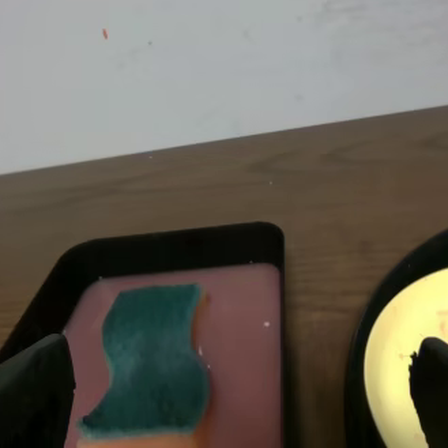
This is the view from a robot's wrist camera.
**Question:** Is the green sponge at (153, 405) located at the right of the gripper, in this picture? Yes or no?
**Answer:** No

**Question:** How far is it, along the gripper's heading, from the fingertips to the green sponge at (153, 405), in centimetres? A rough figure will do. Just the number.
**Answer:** 10

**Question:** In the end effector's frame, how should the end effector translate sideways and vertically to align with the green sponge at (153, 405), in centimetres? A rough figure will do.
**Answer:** left 5, down 14

